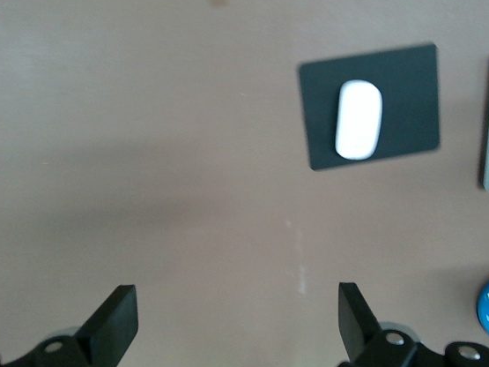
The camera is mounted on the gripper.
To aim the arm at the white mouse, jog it 151 mm to the right and 89 mm up.
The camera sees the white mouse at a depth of 493 mm.
